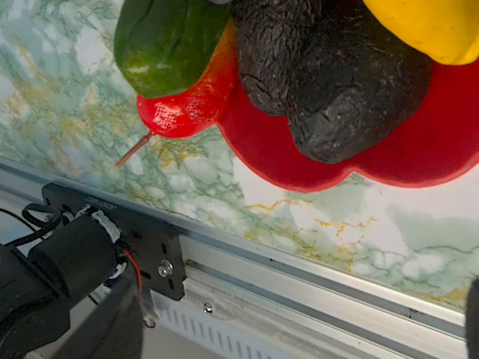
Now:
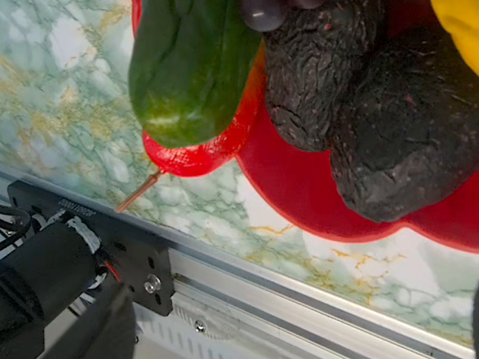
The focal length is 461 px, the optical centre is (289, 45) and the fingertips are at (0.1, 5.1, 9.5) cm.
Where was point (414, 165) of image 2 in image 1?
[342, 104]
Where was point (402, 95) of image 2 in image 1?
[334, 51]
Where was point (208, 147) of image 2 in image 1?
[189, 110]
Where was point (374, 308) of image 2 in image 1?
[356, 274]
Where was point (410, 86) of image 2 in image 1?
[340, 43]
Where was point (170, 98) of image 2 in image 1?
[141, 50]
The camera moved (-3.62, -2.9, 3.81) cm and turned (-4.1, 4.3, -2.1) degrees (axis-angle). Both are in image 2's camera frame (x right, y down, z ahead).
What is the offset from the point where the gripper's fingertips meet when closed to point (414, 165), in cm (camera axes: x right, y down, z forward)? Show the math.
Match in image 1: (342, 104)
Lens distortion: small
With the camera's turn undone = (342, 104) rotated by (4.1, -4.3, 2.1) degrees = (305, 72)
Disparity in x = 305 − 414 = -109 px
Pixels from centre = 305 − 289 = 16 px
Depth = (focal length × move right − pixels from centre × move ahead) / disparity = (461 × (-3.62) − 16 × 3.81) / (-109) = (-1668.82 − 60.96) / (-109) = -1729.78 / (-109) = 15.9 cm
Right of the camera ≈ 4.3 cm
Down from the camera ≈ 3.9 cm
Offset = (right, down, depth) − fingertips = (4.3, 3.9, 15.9) − (0.1, 5.1, 9.5) = (4.2, -1.2, 6.4) cm
Between the fingers? no
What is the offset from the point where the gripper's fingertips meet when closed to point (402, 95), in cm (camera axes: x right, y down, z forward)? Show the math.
Match in image 1: (334, 51)
Lens distortion: small
With the camera's turn undone = (334, 51) rotated by (4.1, -4.3, 2.1) degrees = (300, 19)
Disparity in x = 300 − 402 = -102 px
Pixels from centre = 300 − 289 = 11 px
Depth = (focal length × move right − pixels from centre × move ahead) / disparity = (461 × (-3.62) − 11 × 3.81) / (-102) = (-1668.82 − 41.91) / (-102) = -1710.73 / (-102) = 16.8 cm
Right of the camera = (x − centre x) × depth / focal length = (402 − 289) × 16.8 / 461 = 4.1 cm
Down from the camera = (y − centre y) × depth / focal length = (95 − 45) × 16.8 / 461 = 1.8 cm
Offset = (right, down, depth) − fingertips = (4.1, 1.8, 16.8) − (0.1, 5.1, 9.5) = (4.0, -3.3, 7.3) cm
Between the fingers? no
